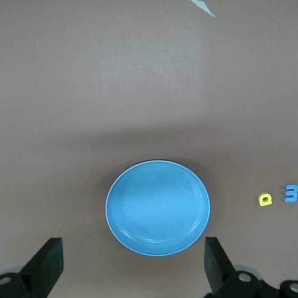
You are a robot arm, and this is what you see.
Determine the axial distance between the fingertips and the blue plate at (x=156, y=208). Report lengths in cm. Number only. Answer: 30.4
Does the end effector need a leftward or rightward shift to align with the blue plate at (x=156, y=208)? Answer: right
